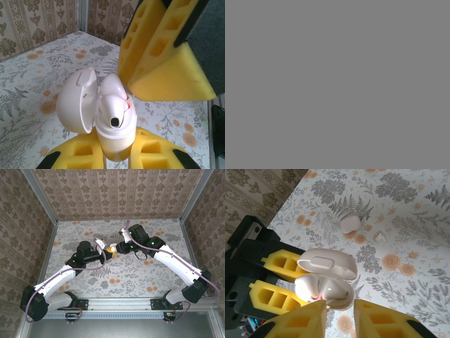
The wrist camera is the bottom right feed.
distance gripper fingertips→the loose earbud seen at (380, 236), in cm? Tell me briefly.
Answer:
Around 30.4 centimetres to the loose earbud seen at (380, 236).
